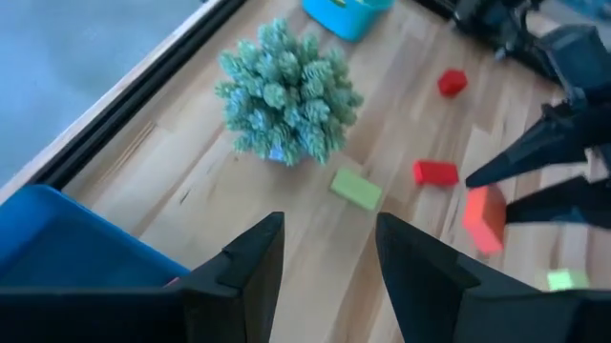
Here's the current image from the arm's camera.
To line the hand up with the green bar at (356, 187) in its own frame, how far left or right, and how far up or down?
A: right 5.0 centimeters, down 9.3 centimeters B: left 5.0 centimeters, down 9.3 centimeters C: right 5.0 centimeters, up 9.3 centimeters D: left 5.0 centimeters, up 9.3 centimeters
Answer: A
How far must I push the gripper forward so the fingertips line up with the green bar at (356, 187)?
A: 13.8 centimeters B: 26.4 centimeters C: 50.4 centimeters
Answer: B
